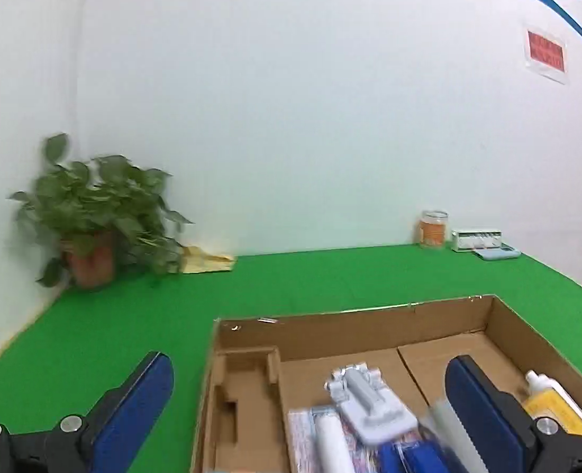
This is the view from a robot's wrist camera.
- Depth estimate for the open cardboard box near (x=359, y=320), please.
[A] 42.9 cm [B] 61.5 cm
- [A]
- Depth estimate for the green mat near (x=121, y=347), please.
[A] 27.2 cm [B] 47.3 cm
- [B]
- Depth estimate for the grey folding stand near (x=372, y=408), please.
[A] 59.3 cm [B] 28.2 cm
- [B]
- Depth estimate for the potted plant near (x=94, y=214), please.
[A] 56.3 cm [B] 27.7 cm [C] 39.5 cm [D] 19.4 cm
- [A]
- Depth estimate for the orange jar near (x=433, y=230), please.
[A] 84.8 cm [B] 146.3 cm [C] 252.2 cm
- [A]
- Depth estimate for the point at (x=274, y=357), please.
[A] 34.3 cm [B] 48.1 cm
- [A]
